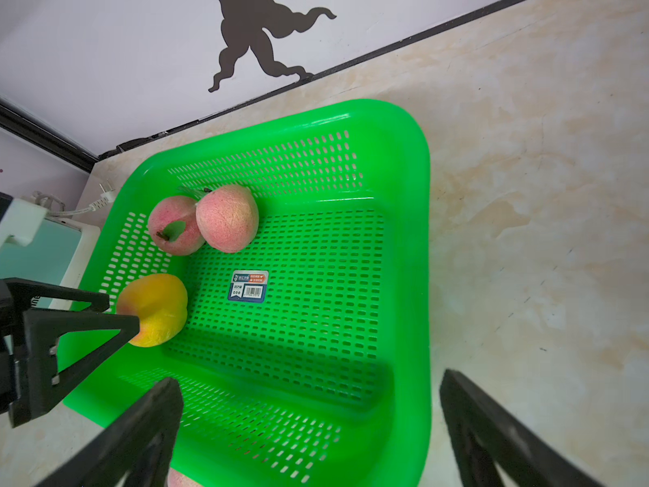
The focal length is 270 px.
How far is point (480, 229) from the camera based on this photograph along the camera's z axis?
9.71 inches

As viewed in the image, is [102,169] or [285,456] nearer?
[285,456]

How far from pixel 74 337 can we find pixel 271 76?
43.2 centimetres

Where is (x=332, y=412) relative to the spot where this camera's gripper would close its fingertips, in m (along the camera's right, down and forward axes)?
(0.010, 0.090, 0.146)

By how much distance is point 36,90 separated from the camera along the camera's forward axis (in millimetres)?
510

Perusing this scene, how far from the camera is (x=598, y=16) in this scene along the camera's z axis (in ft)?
0.879

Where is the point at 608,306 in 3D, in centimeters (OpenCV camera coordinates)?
(19.4, 4.0, 19.8)

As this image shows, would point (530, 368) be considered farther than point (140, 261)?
No

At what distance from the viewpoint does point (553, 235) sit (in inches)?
8.82

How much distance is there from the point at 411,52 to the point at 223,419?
1.418 feet

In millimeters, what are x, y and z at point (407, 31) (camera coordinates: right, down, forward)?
(115, -278, 381)

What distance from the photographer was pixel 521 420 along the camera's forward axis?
19.7 cm

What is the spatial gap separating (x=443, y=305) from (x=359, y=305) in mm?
74

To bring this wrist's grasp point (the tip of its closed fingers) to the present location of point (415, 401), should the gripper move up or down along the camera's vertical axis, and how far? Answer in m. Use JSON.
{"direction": "down", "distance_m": 0.028}

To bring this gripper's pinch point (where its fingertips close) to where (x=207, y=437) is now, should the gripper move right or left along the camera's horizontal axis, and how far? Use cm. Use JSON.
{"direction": "left", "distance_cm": 8.3}

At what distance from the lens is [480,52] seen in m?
0.308

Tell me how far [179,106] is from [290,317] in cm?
47.3

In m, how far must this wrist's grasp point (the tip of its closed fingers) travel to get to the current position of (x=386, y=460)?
0.079

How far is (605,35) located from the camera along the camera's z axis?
10.20 inches

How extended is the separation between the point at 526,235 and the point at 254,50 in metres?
0.434

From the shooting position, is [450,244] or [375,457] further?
[450,244]

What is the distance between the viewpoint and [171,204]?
330mm

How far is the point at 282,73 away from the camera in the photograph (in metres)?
0.446

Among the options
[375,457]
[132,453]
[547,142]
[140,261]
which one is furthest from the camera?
[140,261]

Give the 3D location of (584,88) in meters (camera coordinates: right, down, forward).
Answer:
(0.231, -0.129, 0.251)

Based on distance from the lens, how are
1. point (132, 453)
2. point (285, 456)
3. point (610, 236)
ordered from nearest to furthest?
point (132, 453)
point (285, 456)
point (610, 236)

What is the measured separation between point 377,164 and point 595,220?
0.168m
